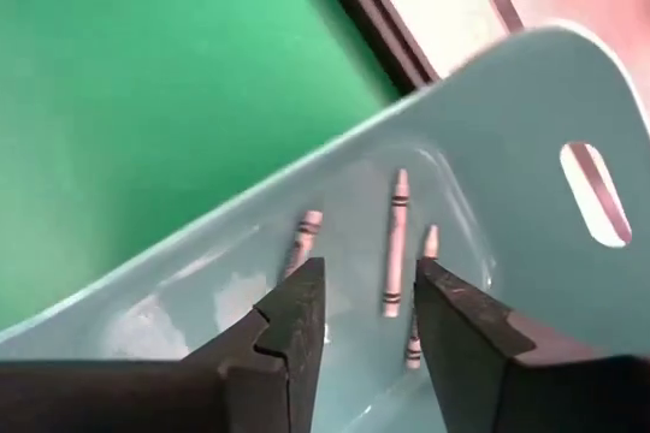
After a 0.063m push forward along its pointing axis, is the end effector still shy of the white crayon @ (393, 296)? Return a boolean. True
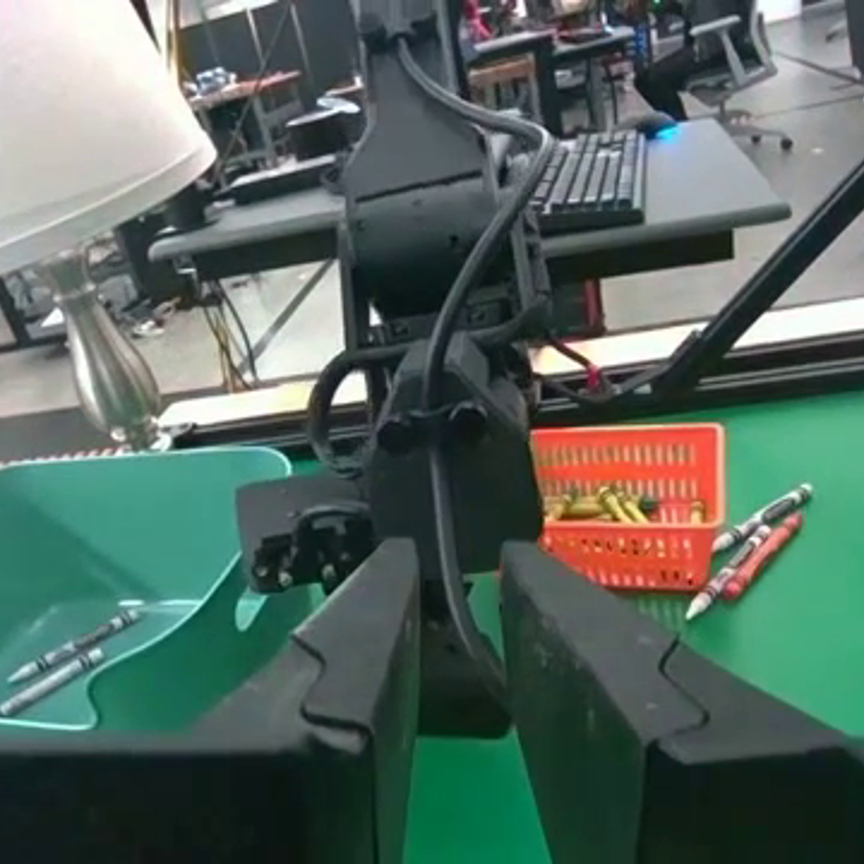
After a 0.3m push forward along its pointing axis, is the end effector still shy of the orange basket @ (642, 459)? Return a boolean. True
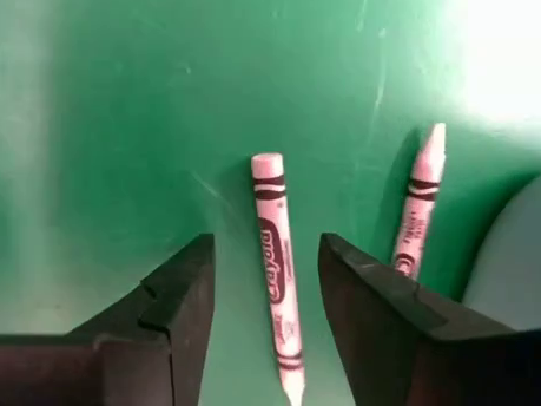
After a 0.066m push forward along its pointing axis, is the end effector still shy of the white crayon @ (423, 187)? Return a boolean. False
